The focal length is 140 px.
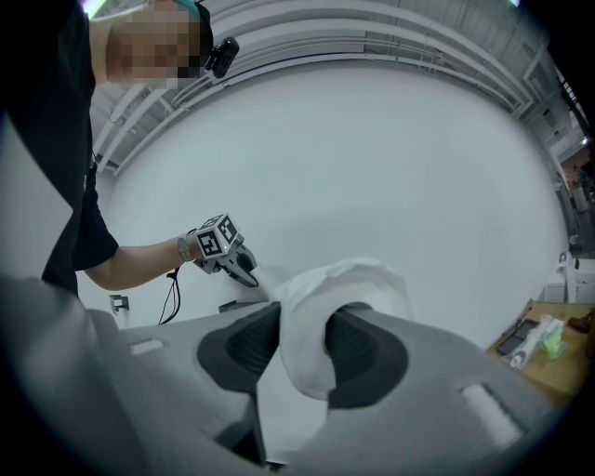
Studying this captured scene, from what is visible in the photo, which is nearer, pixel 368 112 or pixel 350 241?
pixel 350 241

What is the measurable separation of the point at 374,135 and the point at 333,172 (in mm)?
297

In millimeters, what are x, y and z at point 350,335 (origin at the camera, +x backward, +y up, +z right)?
(-71, -60, 31)

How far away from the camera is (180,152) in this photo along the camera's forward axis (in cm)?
69.1

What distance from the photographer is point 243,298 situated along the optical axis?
430mm

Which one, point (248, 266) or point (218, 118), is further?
point (218, 118)

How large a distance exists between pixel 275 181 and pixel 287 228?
19.0 centimetres

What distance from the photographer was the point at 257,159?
1.784 ft

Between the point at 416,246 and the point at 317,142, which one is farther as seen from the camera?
the point at 317,142

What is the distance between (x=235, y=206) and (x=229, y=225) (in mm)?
230

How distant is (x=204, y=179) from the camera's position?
57.2cm

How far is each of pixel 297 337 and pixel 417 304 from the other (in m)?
0.480

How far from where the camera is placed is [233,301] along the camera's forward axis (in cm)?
41.8

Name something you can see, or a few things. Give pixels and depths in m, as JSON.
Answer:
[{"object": "paper", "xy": [346, 284], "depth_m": 0.093}]

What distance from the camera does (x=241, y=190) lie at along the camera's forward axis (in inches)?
20.47

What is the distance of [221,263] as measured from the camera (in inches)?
11.71

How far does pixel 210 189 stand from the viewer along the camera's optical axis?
550 millimetres

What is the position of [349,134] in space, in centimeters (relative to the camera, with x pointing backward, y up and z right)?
(-51.7, 43.8, 22.0)
